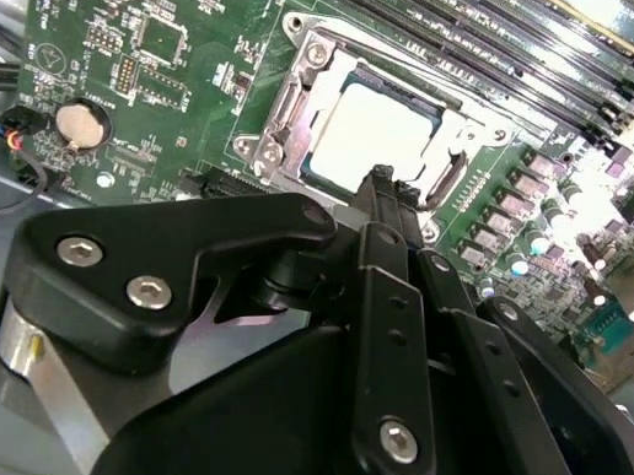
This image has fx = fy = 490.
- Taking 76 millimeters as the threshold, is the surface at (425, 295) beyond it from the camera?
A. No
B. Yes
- B
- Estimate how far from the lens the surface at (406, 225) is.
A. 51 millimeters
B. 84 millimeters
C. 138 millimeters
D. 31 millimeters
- C
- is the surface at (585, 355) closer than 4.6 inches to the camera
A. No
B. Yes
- A
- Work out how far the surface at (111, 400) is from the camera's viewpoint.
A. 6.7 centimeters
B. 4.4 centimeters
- A
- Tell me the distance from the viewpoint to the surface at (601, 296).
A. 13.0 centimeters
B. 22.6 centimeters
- B
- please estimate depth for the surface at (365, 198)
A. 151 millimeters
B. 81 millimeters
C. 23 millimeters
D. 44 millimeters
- A
